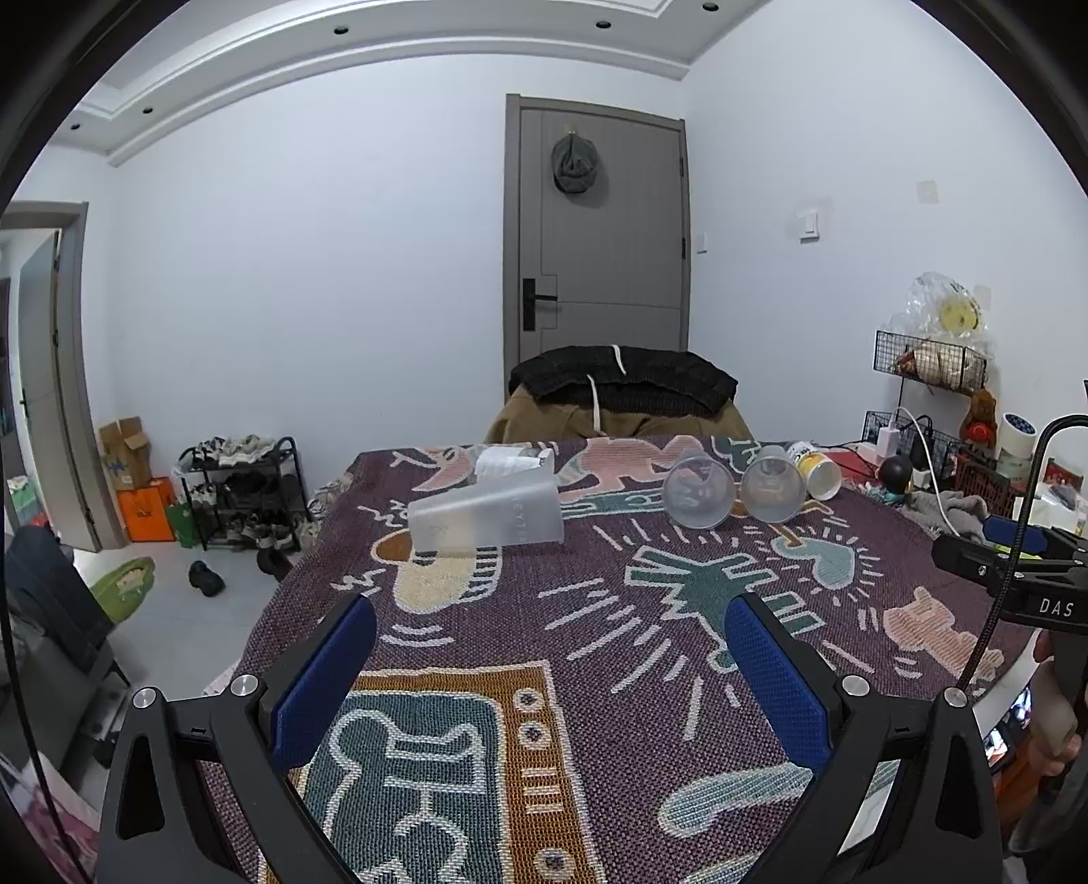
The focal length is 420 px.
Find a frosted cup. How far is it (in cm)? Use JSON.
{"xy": [508, 511], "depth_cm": 40.8}
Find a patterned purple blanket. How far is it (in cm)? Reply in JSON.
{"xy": [549, 713], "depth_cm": 23.9}
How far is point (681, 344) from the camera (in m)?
1.901
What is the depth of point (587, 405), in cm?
86.8
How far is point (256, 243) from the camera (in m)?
1.361
